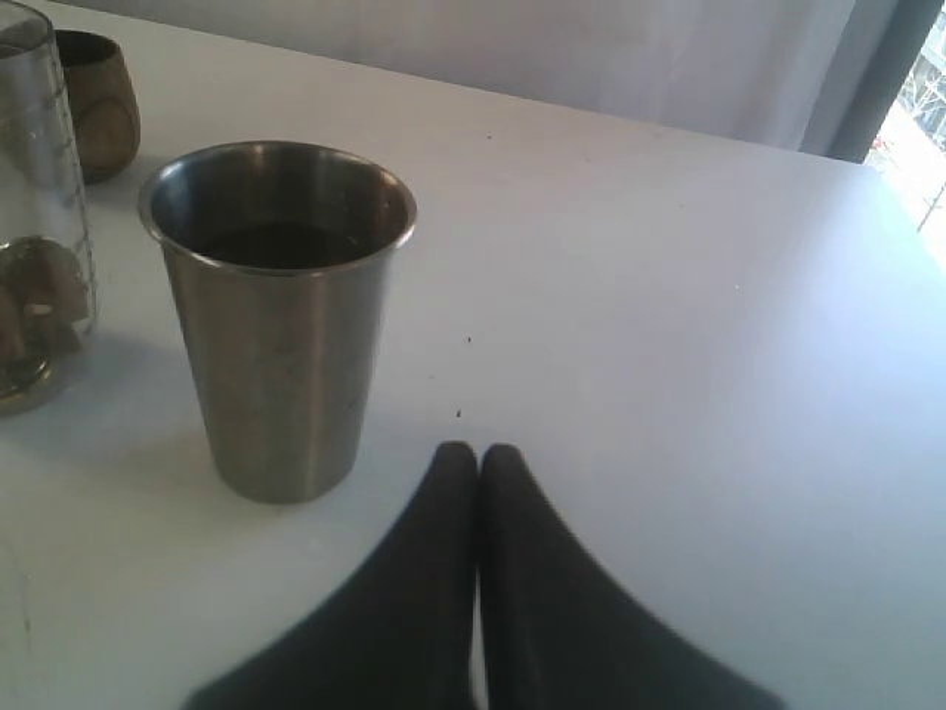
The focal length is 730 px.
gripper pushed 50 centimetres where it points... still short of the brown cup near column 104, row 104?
nope
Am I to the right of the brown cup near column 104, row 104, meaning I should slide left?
yep
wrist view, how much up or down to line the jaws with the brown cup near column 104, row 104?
Jog 4.2 centimetres up.
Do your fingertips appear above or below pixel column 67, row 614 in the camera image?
In the camera image, the fingertips are above pixel column 67, row 614.
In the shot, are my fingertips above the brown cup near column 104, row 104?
Nope.
